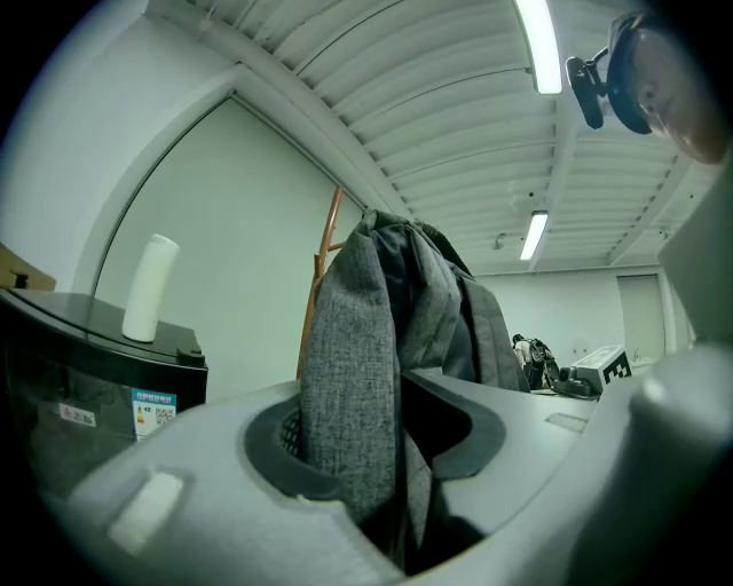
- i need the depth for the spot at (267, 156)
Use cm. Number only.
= 99.3
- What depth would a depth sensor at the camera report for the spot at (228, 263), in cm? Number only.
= 84.6
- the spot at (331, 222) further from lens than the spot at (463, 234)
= No.
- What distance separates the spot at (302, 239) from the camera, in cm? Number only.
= 128.4
